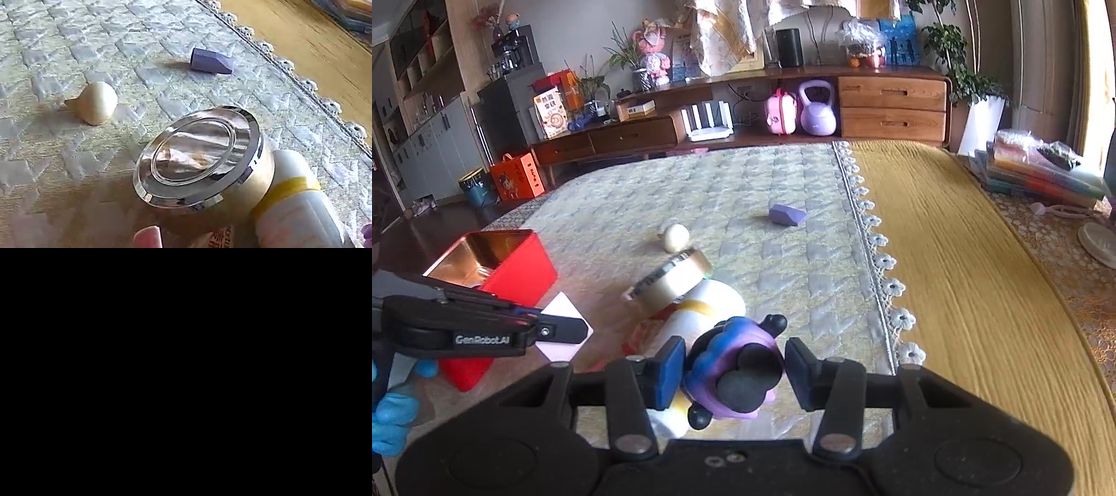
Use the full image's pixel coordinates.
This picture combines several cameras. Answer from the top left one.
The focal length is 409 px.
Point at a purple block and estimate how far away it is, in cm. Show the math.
Pixel: (210, 60)
Edges: (190, 58), (233, 65)
Apparent span = sqrt((233 - 190)^2 + (65 - 58)^2) = 44 px
Physical span: about 3.9 cm
Distance from the camera = focal length * physical span / apparent span = 409 * 3.9 / 44 = 36.3 cm
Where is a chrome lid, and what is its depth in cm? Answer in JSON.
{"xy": [202, 155], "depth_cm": 21.3}
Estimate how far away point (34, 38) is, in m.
0.359
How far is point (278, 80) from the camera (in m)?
0.363
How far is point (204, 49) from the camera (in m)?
0.351
